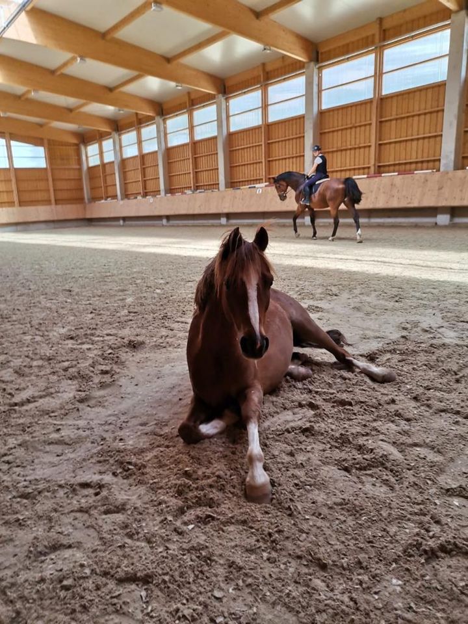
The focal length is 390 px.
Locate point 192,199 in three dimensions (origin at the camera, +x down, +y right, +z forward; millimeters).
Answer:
(-6597, -2428, 23016)

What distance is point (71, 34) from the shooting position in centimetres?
1478

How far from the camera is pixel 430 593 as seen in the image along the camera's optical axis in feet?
3.92

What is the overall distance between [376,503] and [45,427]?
1.85 metres

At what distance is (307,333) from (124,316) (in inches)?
99.2

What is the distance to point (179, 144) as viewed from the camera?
24328 millimetres

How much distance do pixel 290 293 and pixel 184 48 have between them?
1667cm

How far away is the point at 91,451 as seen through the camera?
2070 mm

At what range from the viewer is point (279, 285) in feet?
19.2

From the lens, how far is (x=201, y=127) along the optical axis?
2283 cm

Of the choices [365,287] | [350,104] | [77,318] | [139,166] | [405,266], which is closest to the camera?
[77,318]

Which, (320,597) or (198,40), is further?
(198,40)

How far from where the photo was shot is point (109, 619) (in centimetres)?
117

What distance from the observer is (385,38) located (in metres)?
14.7

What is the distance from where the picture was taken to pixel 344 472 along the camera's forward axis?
5.91ft

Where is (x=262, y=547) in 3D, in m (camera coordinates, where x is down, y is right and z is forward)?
(0.84, 0.10, 1.40)

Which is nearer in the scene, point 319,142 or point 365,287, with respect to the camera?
point 365,287

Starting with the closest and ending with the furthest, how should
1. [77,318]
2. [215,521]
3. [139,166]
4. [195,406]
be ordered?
1. [215,521]
2. [195,406]
3. [77,318]
4. [139,166]

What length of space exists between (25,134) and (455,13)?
28503mm

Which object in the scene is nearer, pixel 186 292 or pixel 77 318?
pixel 77 318

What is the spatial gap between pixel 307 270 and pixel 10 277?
19.4 ft

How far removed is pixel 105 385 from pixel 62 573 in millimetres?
1663

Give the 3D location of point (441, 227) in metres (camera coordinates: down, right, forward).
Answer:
(-3.03, 7.47, 14.08)
